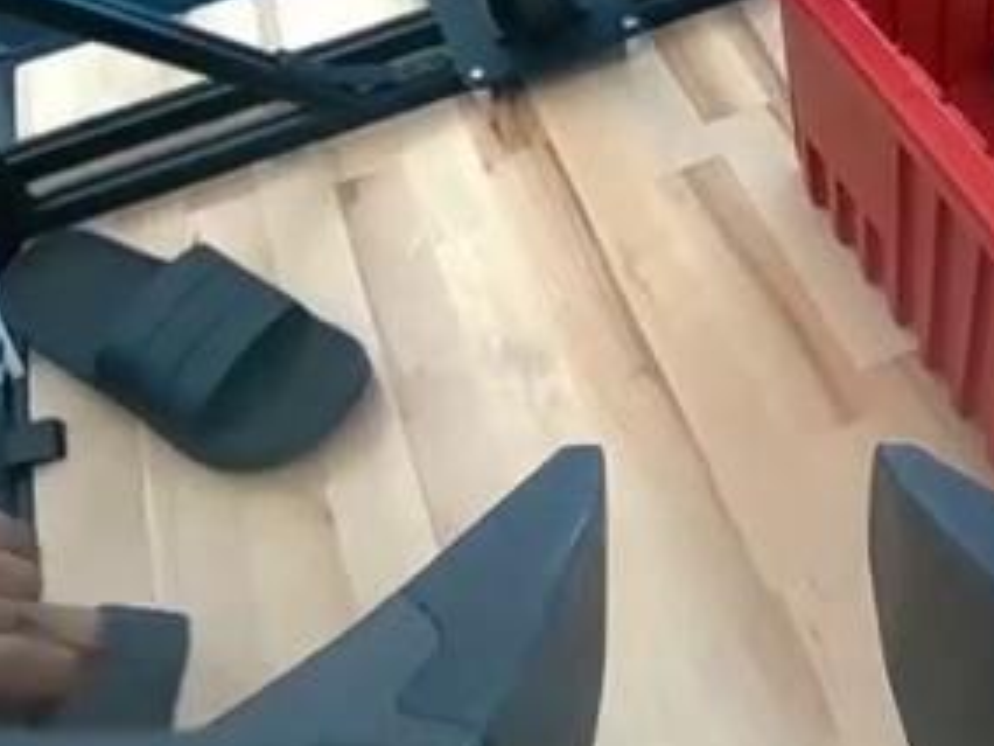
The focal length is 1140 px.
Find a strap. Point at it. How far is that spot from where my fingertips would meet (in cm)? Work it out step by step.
Where the fingertips would meet: at (759, 482), depth ≈ 10.9 cm
Strap: at (208, 309), depth ≈ 60.7 cm
Ahead = object depth - fingertip depth = 60.7 - 10.9 = 49.8 cm
Right of the fingertips ≈ -24.6 cm
Down from the fingertips ≈ -0.7 cm
Distance = sqrt(ahead^2 + right^2 + down^2) = sqrt(49.8^2 + (-24.6)^2 + (-0.7)^2) = 55.5 cm
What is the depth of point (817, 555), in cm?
54.2
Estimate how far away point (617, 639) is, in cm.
52.7
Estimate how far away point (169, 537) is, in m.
0.587
